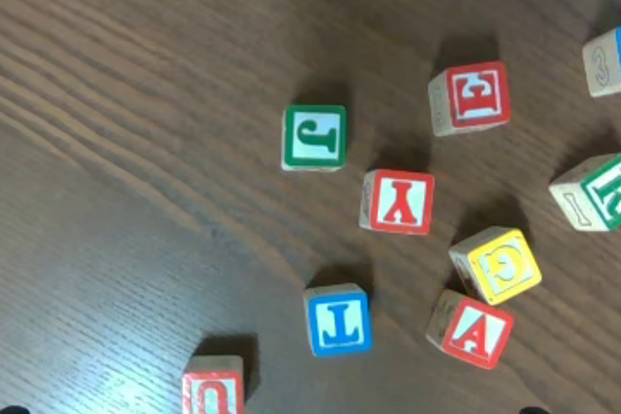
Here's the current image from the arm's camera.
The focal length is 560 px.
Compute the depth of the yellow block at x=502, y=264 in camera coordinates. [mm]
281
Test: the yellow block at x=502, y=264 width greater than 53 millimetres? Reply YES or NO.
NO
